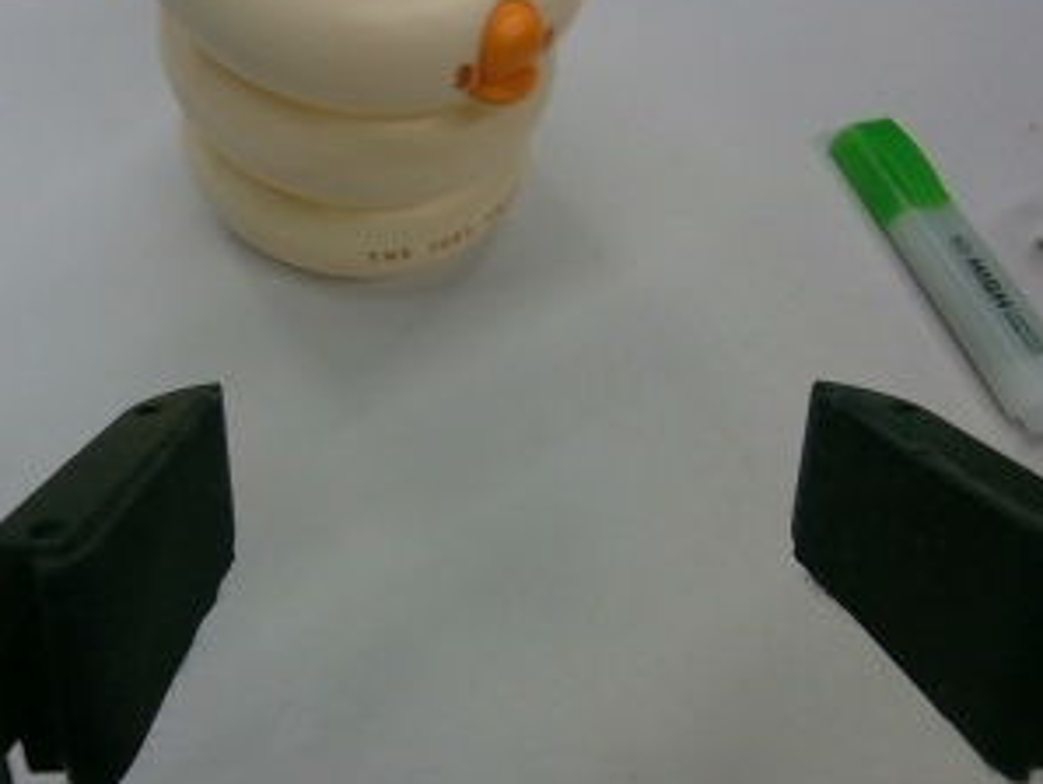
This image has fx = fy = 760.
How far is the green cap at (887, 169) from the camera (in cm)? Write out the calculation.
Physical size ≈ 3.7 cm
Edges: (857, 124), (914, 209)
Size in pixels = √((914 - 857)² + (209 - 124)²) = 102 px
Distance = focal length · physical size / size in pixels = 760 · 3.7 / 102 = 27.6 cm
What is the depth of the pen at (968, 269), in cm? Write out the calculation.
Physical size ≈ 2.4 cm
Edges: (931, 296), (991, 254)
Size in pixels = √((991 - 931)² + (296 - 254)²) = 73 px
Distance = focal length · physical size / size in pixels = 760 · 2.4 / 73 = 25.0 cm
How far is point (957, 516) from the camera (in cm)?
7.3
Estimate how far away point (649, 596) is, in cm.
19.7
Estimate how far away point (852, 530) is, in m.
0.09
